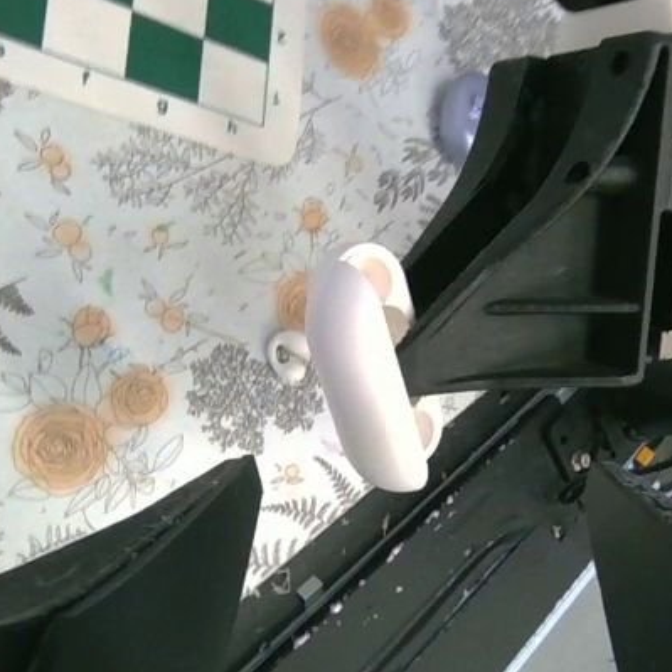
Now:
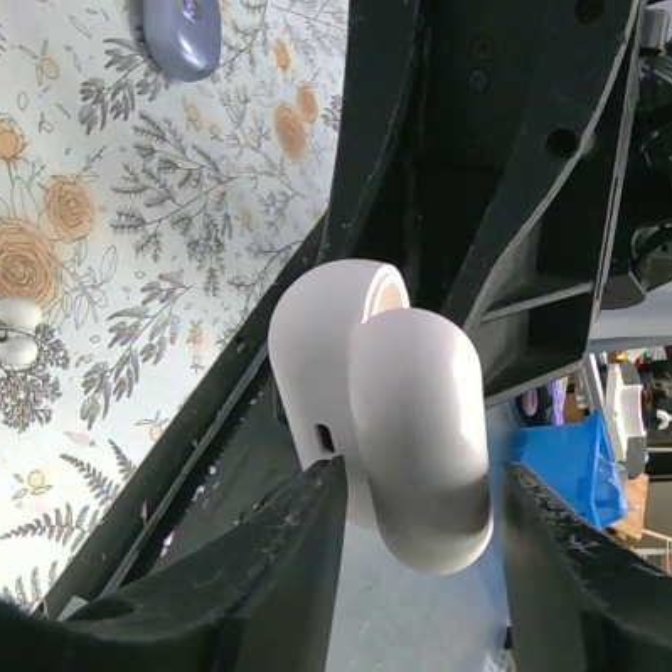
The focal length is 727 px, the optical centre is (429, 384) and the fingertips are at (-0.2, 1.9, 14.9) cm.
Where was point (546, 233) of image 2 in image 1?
[599, 257]
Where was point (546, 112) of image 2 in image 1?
[576, 149]
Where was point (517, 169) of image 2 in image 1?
[541, 193]
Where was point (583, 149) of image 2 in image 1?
[597, 176]
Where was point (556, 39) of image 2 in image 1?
[596, 91]
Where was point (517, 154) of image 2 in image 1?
[547, 182]
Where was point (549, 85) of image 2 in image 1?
[584, 127]
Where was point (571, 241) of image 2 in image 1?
[618, 266]
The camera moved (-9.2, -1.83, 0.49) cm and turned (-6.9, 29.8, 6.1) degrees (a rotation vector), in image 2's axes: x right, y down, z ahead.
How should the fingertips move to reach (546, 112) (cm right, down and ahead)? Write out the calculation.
Same point in image 1: (576, 149)
Lens distortion: small
With the camera's turn undone = (576, 149) rotated by (6.9, -29.8, -6.1) degrees = (151, 39)
Parallax in x = 151 - 546 = -395 px
Pixels from centre = 151 - 429 = -278 px
Depth = (focal length × move right - pixels from centre × move ahead) / parallax = (727 × (-9.2) - (-278) × 0.49) / (-395) = (-6688.4 - (-136.22)) / (-395) = -6552.18 / (-395) = 16.6 cm
Right of the camera = (x - centre x) × depth / focal length = (546 - 429) × 16.6 / 727 = 2.7 cm
Down from the camera = (y - centre y) × depth / focal length = (112 - 384) × 16.6 / 727 = -6.2 cm
From the fingertips = (right, down, depth) - fingertips = (2.7, -6.2, 16.6) - (-0.2, 1.9, 14.9) = (2.9, -8.1, 1.7) cm
Between the fingers? no
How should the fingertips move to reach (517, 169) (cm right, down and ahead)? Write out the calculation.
Same point in image 1: (541, 193)
Lens distortion: small
With the camera's turn undone = (541, 193) rotated by (6.9, -29.8, -6.1) degrees = (116, 87)
Parallax in x = 116 - 517 = -401 px
Pixels from centre = 116 - 429 = -313 px
Depth = (focal length × move right - pixels from centre × move ahead) / parallax = (727 × (-9.2) - (-313) × 0.49) / (-401) = (-6688.4 - (-153.37)) / (-401) = -6535.03 / (-401) = 16.3 cm
Right of the camera = (x - centre x) × depth / focal length = (517 - 429) × 16.3 / 727 = 2.0 cm
Down from the camera = (y - centre y) × depth / focal length = (169 - 384) × 16.3 / 727 = -4.8 cm
From the fingertips = (right, down, depth) - fingertips = (2.0, -4.8, 16.3) - (-0.2, 1.9, 14.9) = (2.2, -6.7, 1.4) cm
Between the fingers? no
